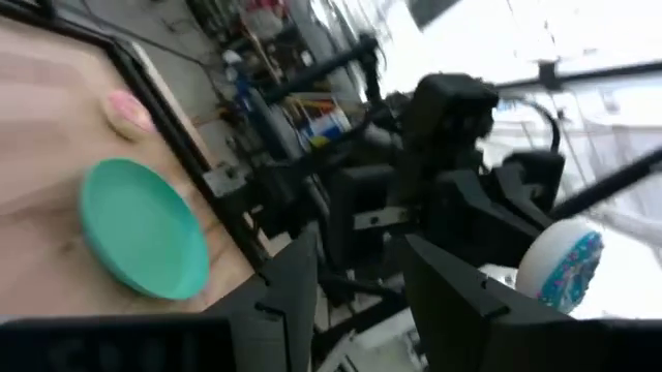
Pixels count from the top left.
closer to camera (the point at column 420, row 114 vs the point at column 626, row 112):
The point at column 420, row 114
closer to camera (the point at column 623, row 137 vs the point at column 234, row 193):
The point at column 234, row 193
closer to camera (the point at column 580, row 113 vs the point at column 104, row 57):
The point at column 104, row 57
the point at column 91, row 280 range from camera:
12.5 in
